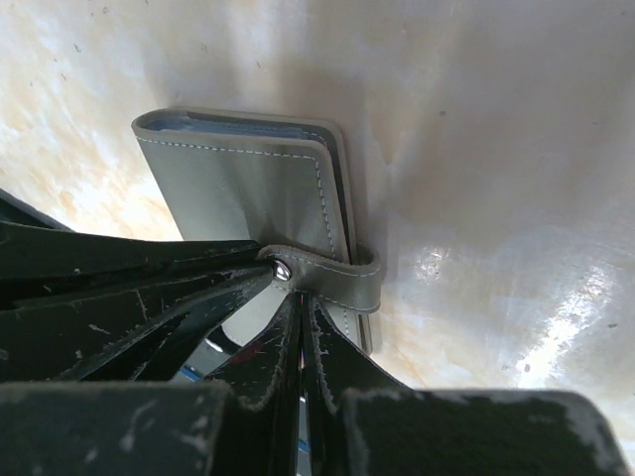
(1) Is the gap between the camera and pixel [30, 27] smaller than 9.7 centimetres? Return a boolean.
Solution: false
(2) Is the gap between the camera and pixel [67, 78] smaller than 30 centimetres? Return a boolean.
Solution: true
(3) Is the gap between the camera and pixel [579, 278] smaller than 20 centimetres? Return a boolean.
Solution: true
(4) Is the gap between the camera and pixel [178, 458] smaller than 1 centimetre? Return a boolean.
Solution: false
